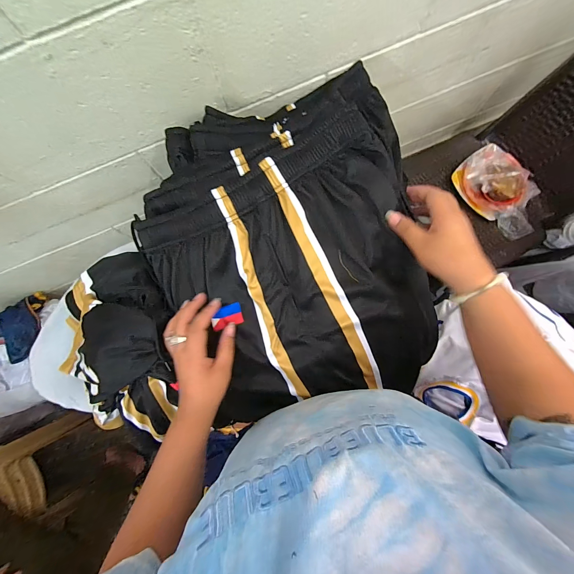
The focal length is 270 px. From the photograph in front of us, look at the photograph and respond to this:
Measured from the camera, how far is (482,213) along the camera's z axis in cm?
85.5

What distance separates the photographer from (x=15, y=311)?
846 mm

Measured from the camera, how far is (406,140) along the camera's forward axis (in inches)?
36.00

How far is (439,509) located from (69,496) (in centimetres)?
137.4

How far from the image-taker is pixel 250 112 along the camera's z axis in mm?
538

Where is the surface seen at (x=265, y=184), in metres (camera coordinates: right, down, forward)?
(-0.028, -0.136, 0.353)

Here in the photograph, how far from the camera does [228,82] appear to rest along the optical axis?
0.466m

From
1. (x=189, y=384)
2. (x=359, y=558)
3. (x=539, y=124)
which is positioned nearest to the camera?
(x=359, y=558)

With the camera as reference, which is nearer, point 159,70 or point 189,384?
point 189,384

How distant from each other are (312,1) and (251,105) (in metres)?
0.183

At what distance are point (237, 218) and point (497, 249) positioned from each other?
2.984ft

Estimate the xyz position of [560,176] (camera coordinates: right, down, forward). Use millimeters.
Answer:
(811, -329, 790)

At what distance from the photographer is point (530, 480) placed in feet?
0.579

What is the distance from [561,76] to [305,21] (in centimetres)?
74.6

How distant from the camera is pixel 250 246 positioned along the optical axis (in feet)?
1.186

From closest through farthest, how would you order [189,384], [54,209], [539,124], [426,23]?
[189,384]
[426,23]
[54,209]
[539,124]

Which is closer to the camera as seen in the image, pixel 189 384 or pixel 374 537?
pixel 374 537

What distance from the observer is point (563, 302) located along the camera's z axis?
1.117m

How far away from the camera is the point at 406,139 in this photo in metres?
0.910

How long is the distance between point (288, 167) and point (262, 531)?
0.368 metres

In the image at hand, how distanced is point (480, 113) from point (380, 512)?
117.8 centimetres

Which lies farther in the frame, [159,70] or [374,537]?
[159,70]

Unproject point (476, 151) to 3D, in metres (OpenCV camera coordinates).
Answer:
(0.607, -0.434, 0.855)
